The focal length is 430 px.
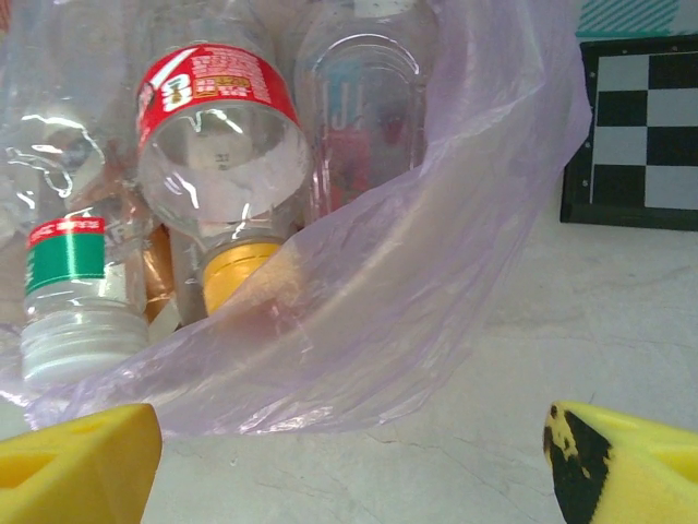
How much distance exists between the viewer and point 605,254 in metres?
0.388

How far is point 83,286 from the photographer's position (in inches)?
6.10

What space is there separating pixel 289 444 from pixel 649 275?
0.363 metres

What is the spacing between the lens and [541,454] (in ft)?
1.149

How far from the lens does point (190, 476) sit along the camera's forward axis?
435 millimetres

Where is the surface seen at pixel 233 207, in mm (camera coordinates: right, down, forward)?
(-37, -19, 144)

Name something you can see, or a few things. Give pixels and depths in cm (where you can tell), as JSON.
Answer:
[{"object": "pink bag", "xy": [458, 274]}, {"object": "checkerboard", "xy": [638, 131], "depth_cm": 37.7}]

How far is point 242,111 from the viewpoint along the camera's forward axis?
0.470 feet

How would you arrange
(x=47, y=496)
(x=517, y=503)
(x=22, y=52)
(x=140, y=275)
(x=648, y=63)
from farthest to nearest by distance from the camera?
1. (x=648, y=63)
2. (x=517, y=503)
3. (x=22, y=52)
4. (x=140, y=275)
5. (x=47, y=496)

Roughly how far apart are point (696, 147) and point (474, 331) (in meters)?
0.240

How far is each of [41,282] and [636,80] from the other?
0.485m

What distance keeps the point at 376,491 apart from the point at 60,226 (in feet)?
1.104

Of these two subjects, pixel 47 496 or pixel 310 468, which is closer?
pixel 47 496

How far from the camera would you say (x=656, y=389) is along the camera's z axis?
34.2cm

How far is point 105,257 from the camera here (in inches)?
6.37

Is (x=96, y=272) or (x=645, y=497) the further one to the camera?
(x=96, y=272)

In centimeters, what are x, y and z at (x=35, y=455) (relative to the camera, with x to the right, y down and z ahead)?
(-5.1, 3.2, 7.0)

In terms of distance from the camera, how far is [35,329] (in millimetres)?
149
